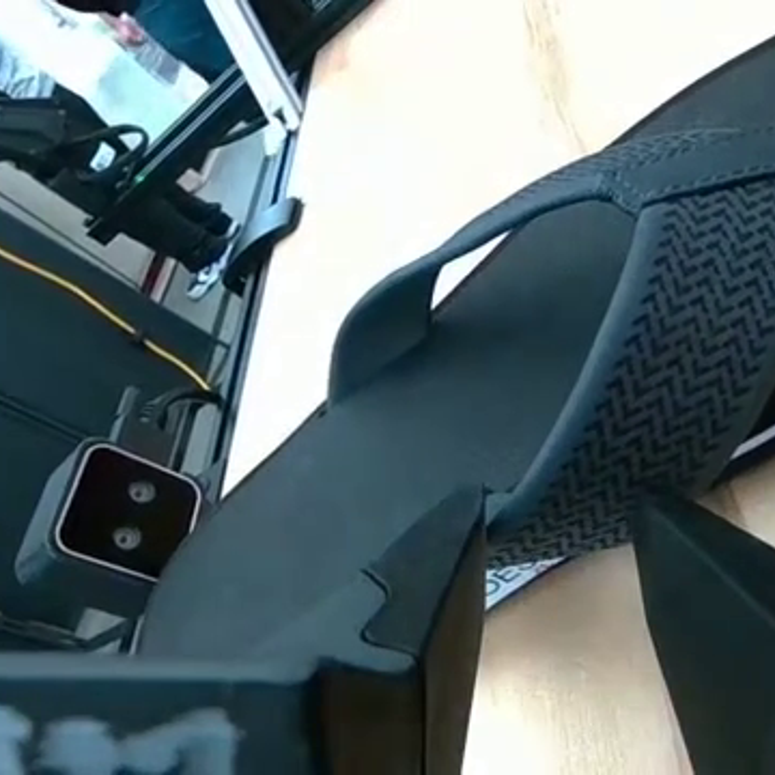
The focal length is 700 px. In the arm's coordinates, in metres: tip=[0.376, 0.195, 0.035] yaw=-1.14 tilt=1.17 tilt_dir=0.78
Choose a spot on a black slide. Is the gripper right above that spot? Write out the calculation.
Black slide: pixel (750, 259)
Spot straight below the gripper: (570, 516)
Error right in the picture ~ 0.039 m
Error up in the picture ~ 0.032 m
Picture right, in the arm's axes = (cos(yaw), sin(yaw)) = (cos(-1.14), sin(-1.14)) = (0.418, -0.909)
Picture up, in the arm's axes = (-sin(yaw), cos(yaw)) = (0.909, 0.418)
Move = error right * picture right + error up * picture up = 0.039 * (0.418, -0.909) + 0.032 * (0.909, 0.418) = (0.045, -0.022) m
Goal = tip + move = (0.376, 0.195) + (0.045, -0.022) = (0.421, 0.173) m
Distance to move = sqrt(0.045**2 + (-0.022)**2) = 0.050 m
Lined up (within 0.02 m)? 0.050 >= 0.02, so no
